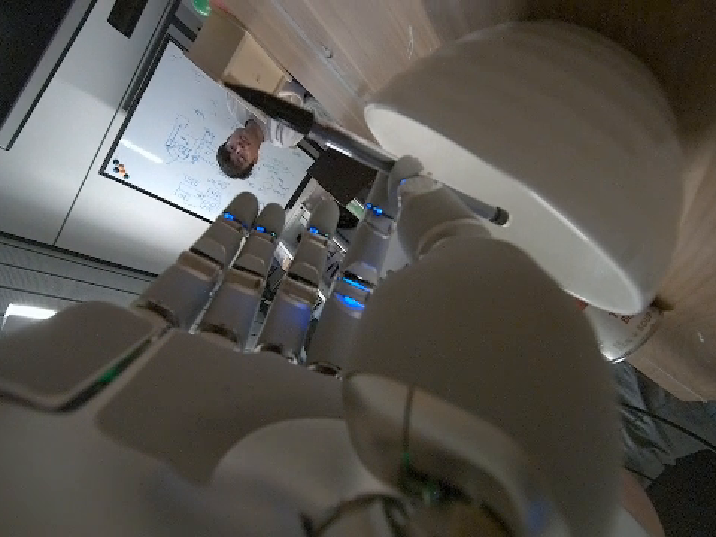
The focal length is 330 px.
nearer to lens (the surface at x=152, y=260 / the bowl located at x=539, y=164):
The bowl located at x=539, y=164.
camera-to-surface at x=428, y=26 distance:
19.5 cm.
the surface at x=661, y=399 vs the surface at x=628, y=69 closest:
The surface at x=628, y=69.
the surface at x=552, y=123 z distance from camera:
9.9 cm.
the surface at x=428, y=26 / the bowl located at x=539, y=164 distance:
14.1 cm.
